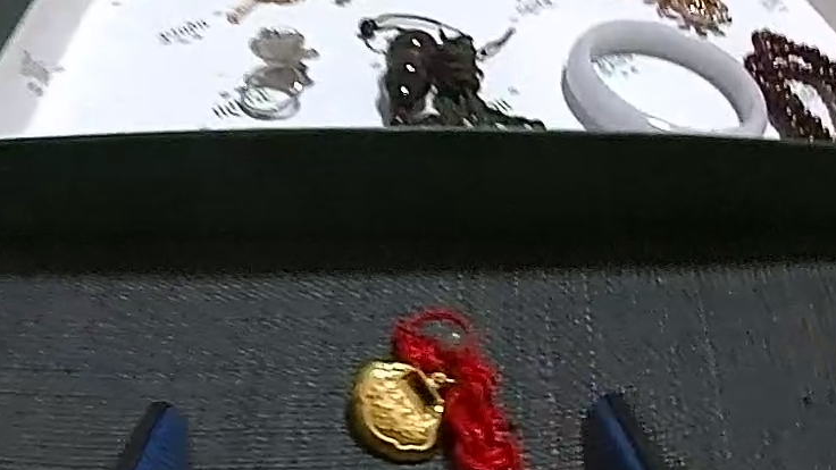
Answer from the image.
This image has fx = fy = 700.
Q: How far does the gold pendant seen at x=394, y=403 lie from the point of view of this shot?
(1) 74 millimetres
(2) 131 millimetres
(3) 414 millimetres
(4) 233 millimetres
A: (2) 131 millimetres
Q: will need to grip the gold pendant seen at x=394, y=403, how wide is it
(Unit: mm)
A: 18 millimetres
